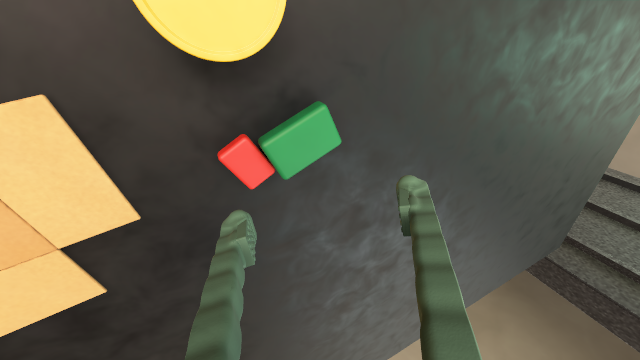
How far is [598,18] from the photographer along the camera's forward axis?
45.5cm

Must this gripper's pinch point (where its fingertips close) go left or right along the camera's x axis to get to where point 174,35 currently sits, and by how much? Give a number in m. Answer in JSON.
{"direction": "left", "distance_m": 0.103}

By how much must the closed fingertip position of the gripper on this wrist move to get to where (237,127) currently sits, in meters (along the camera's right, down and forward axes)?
(-0.095, -0.078, 0.110)

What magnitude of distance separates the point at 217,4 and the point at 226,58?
1.35 inches

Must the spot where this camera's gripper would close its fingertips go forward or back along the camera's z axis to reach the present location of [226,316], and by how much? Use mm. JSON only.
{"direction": "back", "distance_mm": 88}

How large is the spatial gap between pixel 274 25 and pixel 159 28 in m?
0.079

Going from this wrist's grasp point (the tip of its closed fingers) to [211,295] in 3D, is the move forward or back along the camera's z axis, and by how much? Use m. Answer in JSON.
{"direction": "back", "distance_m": 0.076}

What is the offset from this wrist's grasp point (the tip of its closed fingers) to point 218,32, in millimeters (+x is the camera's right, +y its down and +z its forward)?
(-77, -128, 13)

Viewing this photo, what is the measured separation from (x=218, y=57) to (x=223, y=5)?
1.35 inches

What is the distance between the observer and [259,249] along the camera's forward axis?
15.09 inches

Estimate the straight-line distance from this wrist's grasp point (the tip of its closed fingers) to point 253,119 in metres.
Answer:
0.163

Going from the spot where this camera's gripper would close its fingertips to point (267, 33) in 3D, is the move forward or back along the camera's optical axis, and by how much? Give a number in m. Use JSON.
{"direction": "forward", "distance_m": 0.025}

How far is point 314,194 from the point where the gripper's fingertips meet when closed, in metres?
0.204

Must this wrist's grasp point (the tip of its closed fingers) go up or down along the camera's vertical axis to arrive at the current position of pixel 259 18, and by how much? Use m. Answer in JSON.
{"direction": "up", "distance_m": 0.142}

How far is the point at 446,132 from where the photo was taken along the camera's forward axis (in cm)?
43.2

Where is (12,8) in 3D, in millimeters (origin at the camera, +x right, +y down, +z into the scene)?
(-216, -121, 178)

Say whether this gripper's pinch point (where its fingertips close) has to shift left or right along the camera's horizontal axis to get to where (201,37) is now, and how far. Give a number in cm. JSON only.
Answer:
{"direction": "left", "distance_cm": 8.8}

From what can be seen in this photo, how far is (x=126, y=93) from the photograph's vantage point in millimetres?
227

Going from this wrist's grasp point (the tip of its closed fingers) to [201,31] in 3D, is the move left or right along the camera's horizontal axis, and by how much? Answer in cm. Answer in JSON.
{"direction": "left", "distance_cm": 8.8}

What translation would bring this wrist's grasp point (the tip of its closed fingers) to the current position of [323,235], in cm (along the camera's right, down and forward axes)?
(0.3, 7.4, 25.6)
